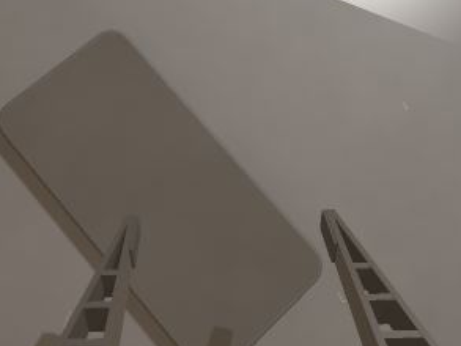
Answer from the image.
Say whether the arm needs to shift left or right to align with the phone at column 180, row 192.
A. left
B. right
A
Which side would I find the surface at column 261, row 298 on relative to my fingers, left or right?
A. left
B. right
B
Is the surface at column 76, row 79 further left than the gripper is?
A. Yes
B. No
A
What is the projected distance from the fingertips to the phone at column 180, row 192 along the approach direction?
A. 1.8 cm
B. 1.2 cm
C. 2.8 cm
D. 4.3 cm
D
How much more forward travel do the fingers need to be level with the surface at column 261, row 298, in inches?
0.6 in
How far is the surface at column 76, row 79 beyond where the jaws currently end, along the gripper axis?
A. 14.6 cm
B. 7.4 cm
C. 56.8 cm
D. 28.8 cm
B
